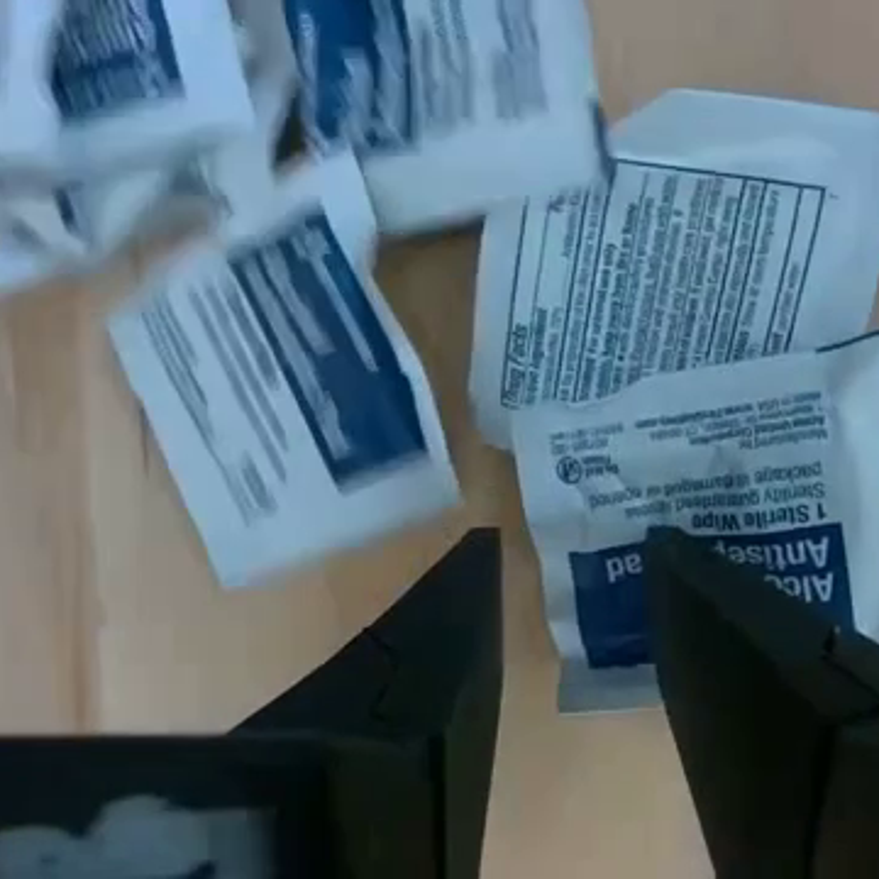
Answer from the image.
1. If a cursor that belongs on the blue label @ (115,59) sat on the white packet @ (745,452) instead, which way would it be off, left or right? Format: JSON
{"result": "right"}
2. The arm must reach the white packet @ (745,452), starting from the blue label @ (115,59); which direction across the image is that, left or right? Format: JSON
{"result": "right"}
